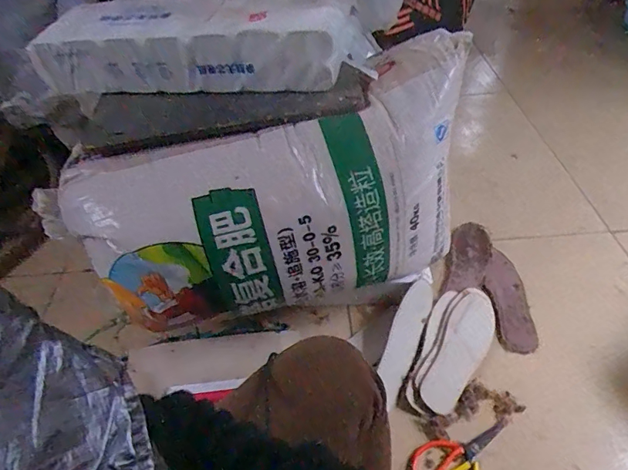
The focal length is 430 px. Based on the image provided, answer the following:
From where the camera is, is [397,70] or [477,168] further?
[477,168]

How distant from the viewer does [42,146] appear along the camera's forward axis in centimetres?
119.3

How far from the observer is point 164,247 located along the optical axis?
1.980 ft

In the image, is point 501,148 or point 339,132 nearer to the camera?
point 339,132

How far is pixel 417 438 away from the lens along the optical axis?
0.693m

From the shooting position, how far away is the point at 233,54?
70.5cm

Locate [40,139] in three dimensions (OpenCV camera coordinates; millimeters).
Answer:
(-742, -258, 1177)

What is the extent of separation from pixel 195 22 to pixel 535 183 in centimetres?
92.1

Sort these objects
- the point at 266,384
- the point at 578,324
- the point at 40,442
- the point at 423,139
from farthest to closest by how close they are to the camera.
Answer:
the point at 578,324
the point at 423,139
the point at 266,384
the point at 40,442

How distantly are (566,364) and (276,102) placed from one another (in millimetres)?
677

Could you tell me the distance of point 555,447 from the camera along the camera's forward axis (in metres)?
0.679

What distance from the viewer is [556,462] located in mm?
663

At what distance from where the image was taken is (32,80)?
949 millimetres

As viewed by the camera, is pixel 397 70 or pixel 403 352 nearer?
pixel 397 70

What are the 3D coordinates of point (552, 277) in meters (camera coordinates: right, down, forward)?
(0.499, 0.089, 0.906)

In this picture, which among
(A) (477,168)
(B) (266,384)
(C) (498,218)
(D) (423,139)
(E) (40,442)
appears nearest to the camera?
(E) (40,442)

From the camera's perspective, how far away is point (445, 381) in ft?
2.450

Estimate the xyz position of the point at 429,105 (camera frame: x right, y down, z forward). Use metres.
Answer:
(0.167, -0.187, 0.627)

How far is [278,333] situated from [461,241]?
0.453 m

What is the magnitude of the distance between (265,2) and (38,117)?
28.76 inches

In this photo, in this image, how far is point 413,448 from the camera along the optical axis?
2.250 ft

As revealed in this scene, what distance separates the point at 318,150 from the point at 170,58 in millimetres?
298

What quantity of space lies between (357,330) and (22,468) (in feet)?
2.305
